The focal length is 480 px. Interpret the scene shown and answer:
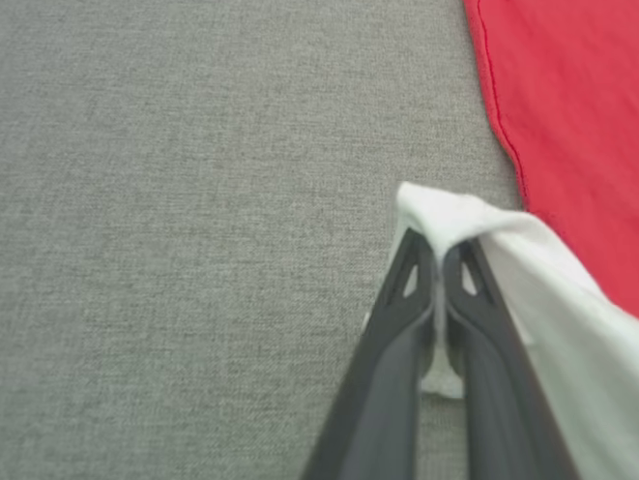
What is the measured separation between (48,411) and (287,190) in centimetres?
10.0

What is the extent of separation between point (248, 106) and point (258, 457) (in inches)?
5.34

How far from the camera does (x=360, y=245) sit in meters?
0.17

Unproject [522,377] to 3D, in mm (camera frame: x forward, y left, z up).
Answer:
(64, -29, -20)

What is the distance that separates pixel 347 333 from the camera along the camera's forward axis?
0.526ft

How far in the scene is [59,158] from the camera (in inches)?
7.86

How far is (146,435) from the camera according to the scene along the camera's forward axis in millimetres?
152

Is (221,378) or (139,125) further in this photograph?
(139,125)

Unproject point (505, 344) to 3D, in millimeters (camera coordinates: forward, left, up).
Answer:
(69, -28, -16)

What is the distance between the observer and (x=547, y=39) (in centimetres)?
22.8

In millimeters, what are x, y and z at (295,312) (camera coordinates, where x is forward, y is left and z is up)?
(165, 7, -24)

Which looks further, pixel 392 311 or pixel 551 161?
pixel 551 161

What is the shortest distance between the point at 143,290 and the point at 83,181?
0.05 m

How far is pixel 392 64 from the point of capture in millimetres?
220

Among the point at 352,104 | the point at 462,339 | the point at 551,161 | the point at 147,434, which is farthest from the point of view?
the point at 352,104

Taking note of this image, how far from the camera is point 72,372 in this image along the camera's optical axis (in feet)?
0.53

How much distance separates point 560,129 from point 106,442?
203 millimetres

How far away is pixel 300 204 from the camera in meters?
0.18

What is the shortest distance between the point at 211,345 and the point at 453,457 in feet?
0.27

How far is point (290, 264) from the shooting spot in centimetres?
17.3

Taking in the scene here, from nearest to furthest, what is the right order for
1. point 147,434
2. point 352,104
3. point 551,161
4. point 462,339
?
point 462,339
point 147,434
point 551,161
point 352,104

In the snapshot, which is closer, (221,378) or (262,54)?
(221,378)

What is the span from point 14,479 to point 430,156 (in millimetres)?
169
